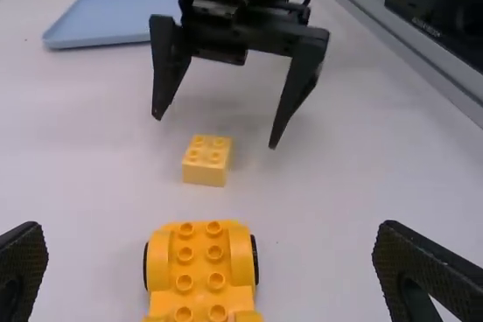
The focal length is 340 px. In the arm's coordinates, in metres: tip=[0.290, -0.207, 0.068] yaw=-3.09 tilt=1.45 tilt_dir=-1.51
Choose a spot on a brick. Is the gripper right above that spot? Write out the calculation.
Brick: at (207, 159)
Going straight down, the gripper lands: below the picture
Offset right in the picture: about -0.012 m
Offset up in the picture: about 0.132 m
Picture right, in the arm's axes = (cos(yaw), sin(yaw)) = (cos(-3.09), sin(-3.09)) = (-0.999, -0.052)
Picture up, in the arm's axes = (-sin(yaw), cos(yaw)) = (0.052, -0.999)
Move = offset right * picture right + offset up * picture up = -0.012 * (-0.999, -0.052) + 0.132 * (0.052, -0.999) = (0.019, -0.131) m
Goal = tip + move = (0.290, -0.207) + (0.019, -0.131) = (0.309, -0.338) m
Distance to move = sqrt(0.019^2 + (-0.131)^2) = 0.132 m
Lined up (within 0.02 m)? 0.132 >= 0.02, so no
